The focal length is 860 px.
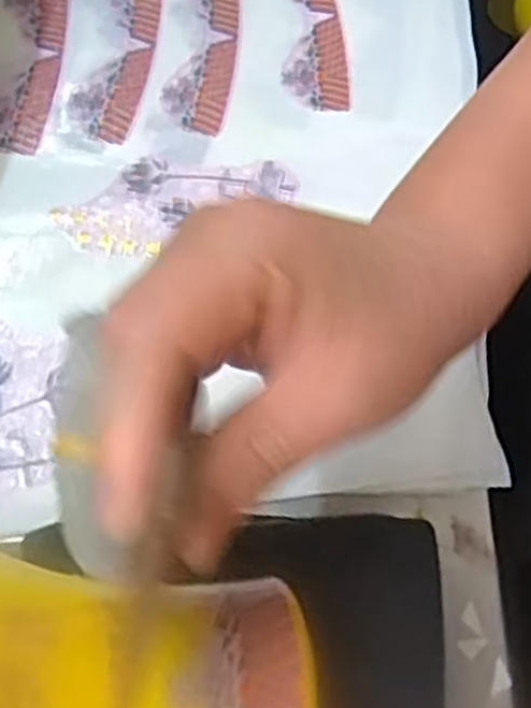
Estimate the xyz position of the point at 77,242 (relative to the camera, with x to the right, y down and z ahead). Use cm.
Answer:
(-8.5, -5.2, 39.5)

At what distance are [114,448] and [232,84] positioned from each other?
0.936 feet

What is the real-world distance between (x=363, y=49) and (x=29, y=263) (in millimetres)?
206

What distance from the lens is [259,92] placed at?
43.4cm

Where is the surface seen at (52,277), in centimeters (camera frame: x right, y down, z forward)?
(-9.5, -3.6, 39.2)

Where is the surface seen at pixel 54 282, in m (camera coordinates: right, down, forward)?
(-0.094, -0.034, 0.391)

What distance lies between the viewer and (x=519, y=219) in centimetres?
27.1

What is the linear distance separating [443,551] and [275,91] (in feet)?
0.77

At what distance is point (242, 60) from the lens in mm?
440

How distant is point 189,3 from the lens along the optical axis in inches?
17.94

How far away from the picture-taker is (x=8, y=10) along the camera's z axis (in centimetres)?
45.6

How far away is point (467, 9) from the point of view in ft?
1.45

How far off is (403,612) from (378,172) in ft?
0.65

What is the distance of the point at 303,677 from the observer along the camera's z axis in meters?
0.24

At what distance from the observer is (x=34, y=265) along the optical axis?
15.52 inches

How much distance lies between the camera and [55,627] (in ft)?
0.75
